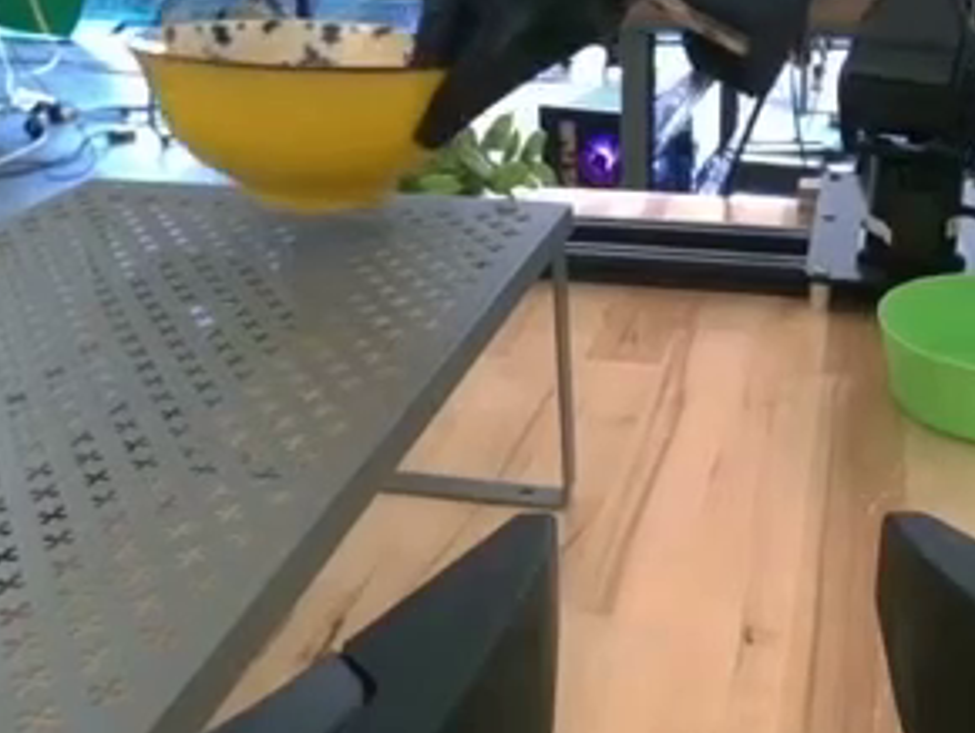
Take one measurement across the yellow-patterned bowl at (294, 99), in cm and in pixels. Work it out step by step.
Physical size ≈ 8.2 cm
Edge pixels: (158, 103), (416, 124)
Size in pixels = √((416 - 158)² + (124 - 103)²) = 259 px
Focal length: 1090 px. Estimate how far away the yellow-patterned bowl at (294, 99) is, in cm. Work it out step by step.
Distance from the camera = focal length × physical size / size in pixels = 1090 × 8.2 / 259 = 34.5 cm
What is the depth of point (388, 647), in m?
0.075
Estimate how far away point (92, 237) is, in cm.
40.2
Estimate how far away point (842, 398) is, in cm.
56.7
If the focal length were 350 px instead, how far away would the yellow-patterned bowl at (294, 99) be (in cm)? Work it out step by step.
Distance from the camera = focal length × physical size / size in pixels = 350 × 8.2 / 259 = 11.1 cm
